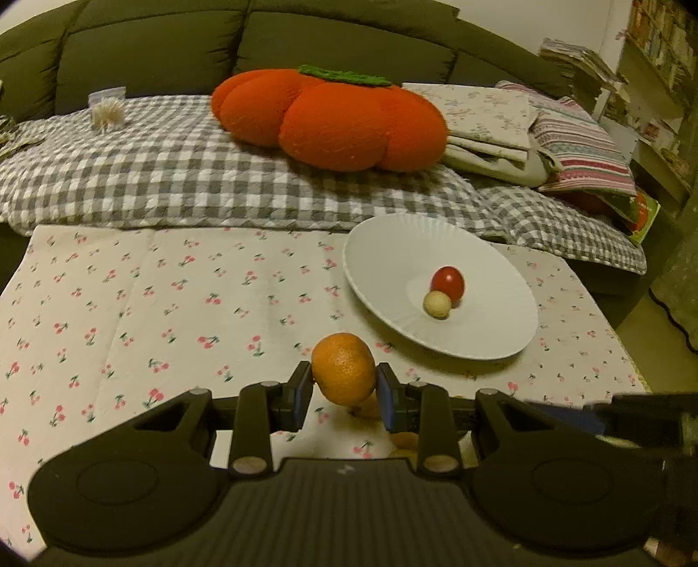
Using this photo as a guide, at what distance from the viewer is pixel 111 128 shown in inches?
15.49

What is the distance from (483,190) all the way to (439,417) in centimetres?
61.6

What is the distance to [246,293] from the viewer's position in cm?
28.8

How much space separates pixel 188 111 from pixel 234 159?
31.3cm

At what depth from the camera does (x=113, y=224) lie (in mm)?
309

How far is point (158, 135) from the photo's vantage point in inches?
14.40

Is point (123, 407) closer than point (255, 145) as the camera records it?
Yes

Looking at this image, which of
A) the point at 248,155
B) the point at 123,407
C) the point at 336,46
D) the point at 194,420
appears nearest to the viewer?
the point at 194,420

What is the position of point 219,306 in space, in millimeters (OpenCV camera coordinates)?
(-110, 12, 272)

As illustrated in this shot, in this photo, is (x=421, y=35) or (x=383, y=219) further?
(x=421, y=35)

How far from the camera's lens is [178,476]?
0.052m

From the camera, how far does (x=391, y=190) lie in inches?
16.43

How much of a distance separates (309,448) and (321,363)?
0.090 meters

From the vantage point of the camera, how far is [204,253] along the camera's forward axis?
32.3cm

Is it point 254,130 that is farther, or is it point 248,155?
point 248,155

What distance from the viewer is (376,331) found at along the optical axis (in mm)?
289

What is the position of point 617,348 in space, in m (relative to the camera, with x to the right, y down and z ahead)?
(0.381, 0.077, 0.331)

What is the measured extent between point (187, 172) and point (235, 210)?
0.081 metres

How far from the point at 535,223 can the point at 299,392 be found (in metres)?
0.518

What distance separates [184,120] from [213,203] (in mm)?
267

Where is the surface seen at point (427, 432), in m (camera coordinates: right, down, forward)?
(0.021, 0.035, 0.075)

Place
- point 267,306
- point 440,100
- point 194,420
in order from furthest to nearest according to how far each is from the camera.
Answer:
point 440,100 > point 267,306 > point 194,420

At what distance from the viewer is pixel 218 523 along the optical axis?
0.042 m
